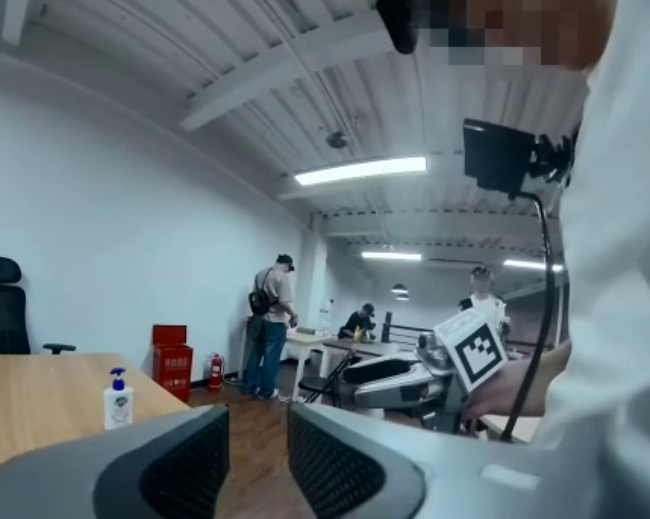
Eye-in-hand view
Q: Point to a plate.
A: Plate not found.
